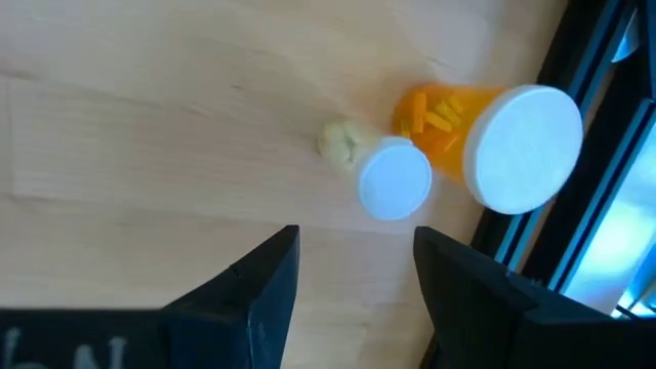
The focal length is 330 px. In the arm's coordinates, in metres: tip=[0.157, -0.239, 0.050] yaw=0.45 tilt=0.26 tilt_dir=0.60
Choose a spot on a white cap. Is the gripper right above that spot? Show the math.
White cap: at (395, 178)
Spot straight below the gripper: (316, 184)
Error right in the picture ≈ 0.016 m
Error up in the picture ≈ 0.018 m
Picture right, in the arm's axes = (cos(yaw), sin(yaw)) = (cos(0.45), sin(0.45)) = (0.900, 0.435)
Picture up, in the arm's axes = (-sin(yaw), cos(yaw)) = (-0.435, 0.900)
Move = error right * picture right + error up * picture up = 0.016 * (0.900, 0.435) + 0.018 * (-0.435, 0.900) = (0.007, 0.023) m
Target = tip + move = (0.157, -0.239) + (0.007, 0.023) = (0.164, -0.216) m
Distance to move = sqrt(0.007^2 + 0.023^2) = 0.024 m
Lined up (within 0.02 m)? 0.024 >= 0.02, so no
